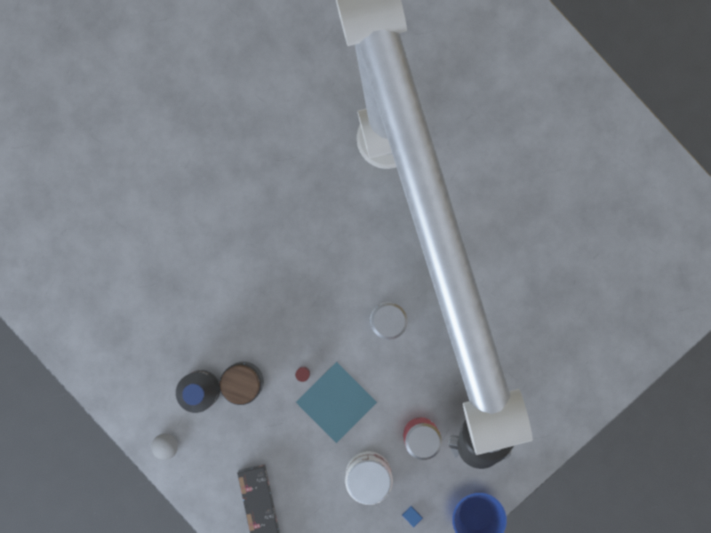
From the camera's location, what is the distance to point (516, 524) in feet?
11.464

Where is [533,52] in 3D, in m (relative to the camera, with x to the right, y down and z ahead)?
(0.269, -0.323, 2.852)

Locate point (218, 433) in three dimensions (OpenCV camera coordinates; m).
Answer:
(-0.207, 0.251, 2.846)

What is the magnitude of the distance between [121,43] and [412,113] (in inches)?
27.36

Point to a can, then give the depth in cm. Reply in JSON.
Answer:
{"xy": [422, 438], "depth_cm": 271.3}

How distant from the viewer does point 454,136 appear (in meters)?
2.851

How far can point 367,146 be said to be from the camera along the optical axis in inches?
103.43

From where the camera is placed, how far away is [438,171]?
2350 mm

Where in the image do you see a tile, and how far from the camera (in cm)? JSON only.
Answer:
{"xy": [336, 401], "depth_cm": 284.4}

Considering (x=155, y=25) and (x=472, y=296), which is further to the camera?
(x=155, y=25)

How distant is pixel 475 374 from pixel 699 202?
623 millimetres

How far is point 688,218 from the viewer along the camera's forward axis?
9.350ft

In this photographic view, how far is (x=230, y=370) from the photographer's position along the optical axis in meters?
2.748

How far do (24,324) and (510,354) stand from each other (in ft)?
2.409

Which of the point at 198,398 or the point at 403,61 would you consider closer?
the point at 403,61

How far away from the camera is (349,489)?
2.723 meters

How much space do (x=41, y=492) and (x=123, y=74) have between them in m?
0.984

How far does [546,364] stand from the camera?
2.848 meters
